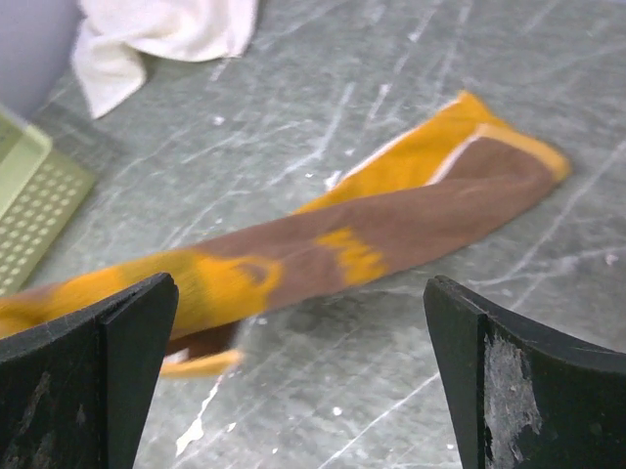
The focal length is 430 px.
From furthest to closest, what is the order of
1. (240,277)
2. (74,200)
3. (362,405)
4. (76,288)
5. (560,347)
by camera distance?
(74,200) → (362,405) → (240,277) → (76,288) → (560,347)

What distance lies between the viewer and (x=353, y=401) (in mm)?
378

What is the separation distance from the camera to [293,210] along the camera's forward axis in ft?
1.50

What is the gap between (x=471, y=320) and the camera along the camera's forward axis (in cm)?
10.4

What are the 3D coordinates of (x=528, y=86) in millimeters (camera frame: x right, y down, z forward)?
(214, -147, 417)

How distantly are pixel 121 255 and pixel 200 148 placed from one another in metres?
0.16

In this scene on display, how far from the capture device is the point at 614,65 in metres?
0.40

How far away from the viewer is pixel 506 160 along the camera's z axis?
38.8 centimetres

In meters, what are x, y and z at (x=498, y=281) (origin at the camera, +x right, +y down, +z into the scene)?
(0.163, 0.042, 0.371)

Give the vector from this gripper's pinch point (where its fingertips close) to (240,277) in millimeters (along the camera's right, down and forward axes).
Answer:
(-44, 11, 137)

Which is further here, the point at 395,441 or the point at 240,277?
the point at 395,441

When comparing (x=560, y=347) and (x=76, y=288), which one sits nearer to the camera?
(x=560, y=347)

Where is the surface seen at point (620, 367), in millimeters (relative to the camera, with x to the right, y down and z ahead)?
(47, 20, 64)

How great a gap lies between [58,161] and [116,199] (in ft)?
0.26

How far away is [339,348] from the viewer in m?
0.40

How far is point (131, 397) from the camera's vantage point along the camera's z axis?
11.5cm

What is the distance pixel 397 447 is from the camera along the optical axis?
1.165ft

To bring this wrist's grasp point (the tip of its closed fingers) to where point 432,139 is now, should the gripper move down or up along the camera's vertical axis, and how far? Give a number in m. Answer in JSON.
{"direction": "up", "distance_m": 0.112}

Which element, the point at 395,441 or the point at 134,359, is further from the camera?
the point at 395,441

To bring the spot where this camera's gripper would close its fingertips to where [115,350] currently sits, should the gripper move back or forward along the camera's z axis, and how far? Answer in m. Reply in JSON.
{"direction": "back", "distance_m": 0.044}

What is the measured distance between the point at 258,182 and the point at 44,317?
0.937 feet

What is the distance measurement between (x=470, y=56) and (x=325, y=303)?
0.30 meters

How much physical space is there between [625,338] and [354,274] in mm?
219

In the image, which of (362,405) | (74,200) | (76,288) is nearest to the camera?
(76,288)

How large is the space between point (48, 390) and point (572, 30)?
51.8cm

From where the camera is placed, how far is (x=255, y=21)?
56.1 centimetres

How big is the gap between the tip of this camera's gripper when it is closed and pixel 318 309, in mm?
270
